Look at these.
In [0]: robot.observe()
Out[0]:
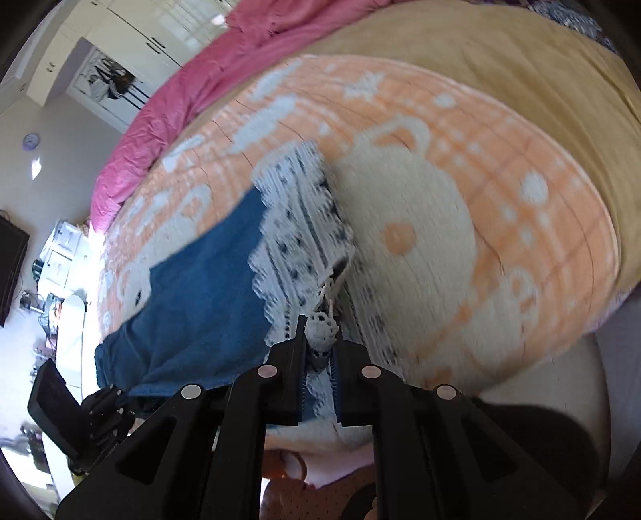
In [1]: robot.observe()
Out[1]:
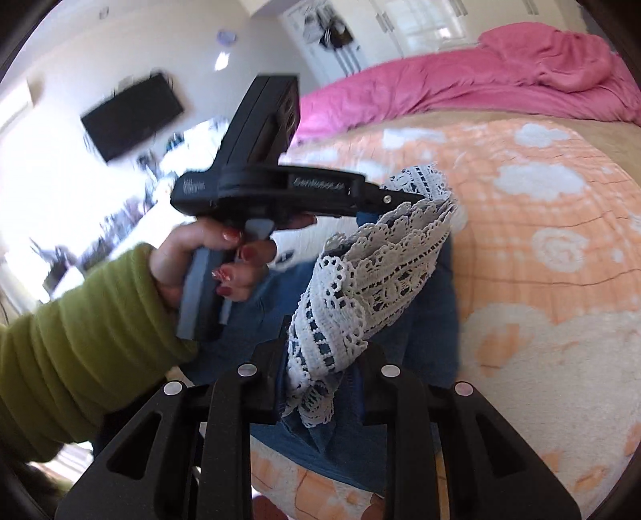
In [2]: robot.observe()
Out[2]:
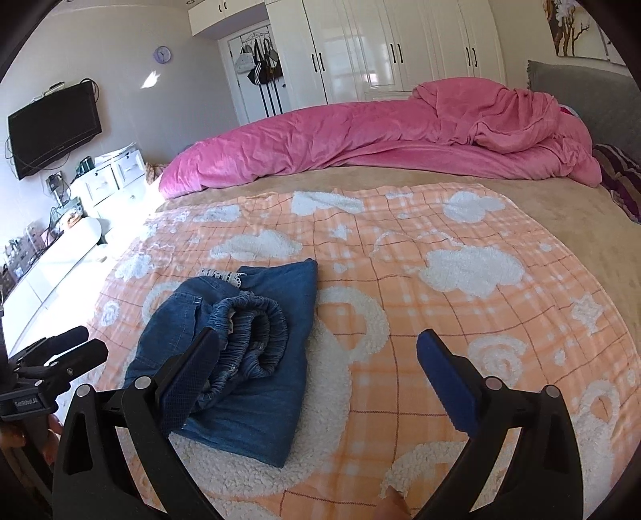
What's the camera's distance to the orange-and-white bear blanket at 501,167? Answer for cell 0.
13.4 cm.

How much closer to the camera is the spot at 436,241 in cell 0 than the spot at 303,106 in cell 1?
66.6 cm.

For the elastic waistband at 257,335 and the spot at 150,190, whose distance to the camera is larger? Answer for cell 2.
The spot at 150,190.

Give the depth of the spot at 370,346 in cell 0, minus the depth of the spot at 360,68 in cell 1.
-228.3 cm.

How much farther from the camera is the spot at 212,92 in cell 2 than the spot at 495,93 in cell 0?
211.6 cm.

